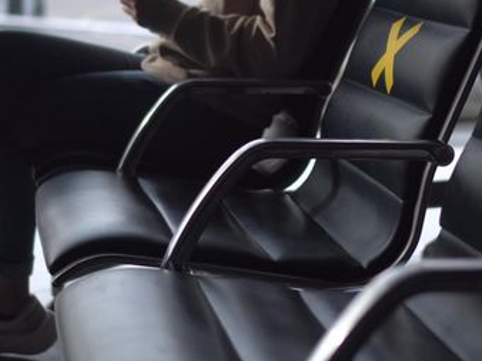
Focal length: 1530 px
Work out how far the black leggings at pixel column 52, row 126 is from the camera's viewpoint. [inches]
103.0 in.

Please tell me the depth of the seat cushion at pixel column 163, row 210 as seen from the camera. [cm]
It's about 241.9 cm away.

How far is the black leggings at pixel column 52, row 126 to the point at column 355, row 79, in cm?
roughly 53.2 cm

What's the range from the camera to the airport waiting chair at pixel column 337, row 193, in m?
2.471 m.

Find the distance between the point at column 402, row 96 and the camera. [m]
2.350 m.

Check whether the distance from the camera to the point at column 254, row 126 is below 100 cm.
No.

